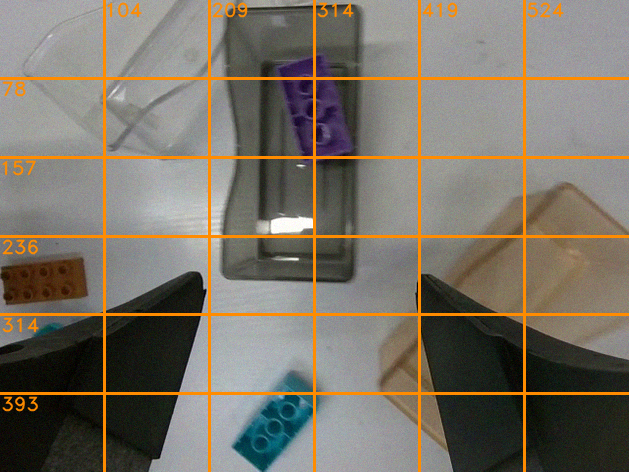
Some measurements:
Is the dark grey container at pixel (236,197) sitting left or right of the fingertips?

left

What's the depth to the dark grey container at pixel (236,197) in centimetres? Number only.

23.9

